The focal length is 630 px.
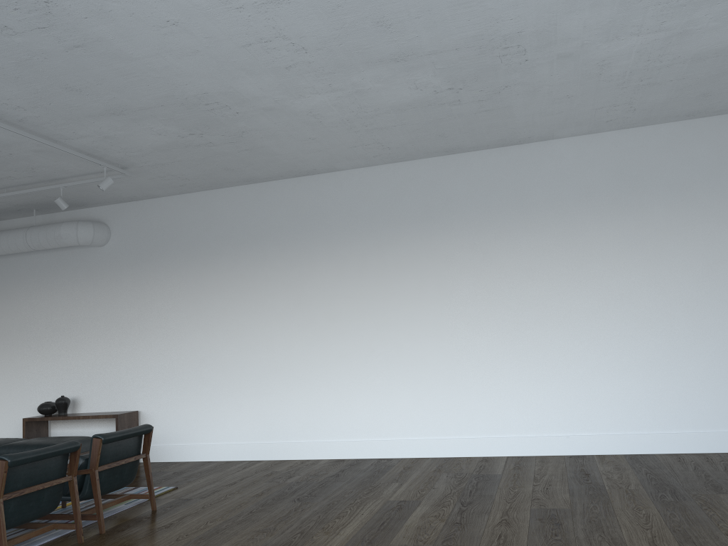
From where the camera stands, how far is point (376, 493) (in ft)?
17.1

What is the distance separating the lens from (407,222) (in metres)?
6.96

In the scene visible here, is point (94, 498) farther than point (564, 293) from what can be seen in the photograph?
No

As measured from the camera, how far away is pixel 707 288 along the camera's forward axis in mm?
6065

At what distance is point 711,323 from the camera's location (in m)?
6.03

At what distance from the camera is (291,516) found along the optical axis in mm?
4653

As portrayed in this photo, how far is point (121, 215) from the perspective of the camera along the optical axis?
802cm

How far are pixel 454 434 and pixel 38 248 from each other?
5.58 meters

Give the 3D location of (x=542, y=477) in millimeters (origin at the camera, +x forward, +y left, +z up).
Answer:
(5379, -1519, -1744)

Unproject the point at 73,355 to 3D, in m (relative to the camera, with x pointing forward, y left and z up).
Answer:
(8.02, 3.70, -1.05)

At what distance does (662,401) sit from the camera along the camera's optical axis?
609cm

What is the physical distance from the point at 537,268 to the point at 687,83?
7.15 feet

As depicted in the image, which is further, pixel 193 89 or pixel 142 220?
pixel 142 220

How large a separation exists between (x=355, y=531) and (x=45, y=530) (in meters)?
2.13

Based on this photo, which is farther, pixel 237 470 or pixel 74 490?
pixel 237 470

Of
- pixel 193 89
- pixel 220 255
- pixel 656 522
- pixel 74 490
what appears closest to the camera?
pixel 656 522

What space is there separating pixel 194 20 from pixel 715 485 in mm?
4899

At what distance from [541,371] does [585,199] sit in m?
1.82

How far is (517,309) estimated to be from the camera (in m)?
6.54

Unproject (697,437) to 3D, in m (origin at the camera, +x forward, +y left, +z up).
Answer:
(5.96, -3.15, -1.56)

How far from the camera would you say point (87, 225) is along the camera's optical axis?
780cm

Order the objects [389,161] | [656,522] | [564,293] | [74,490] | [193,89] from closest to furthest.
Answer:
[656,522] → [74,490] → [193,89] → [564,293] → [389,161]

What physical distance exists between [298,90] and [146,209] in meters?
3.78
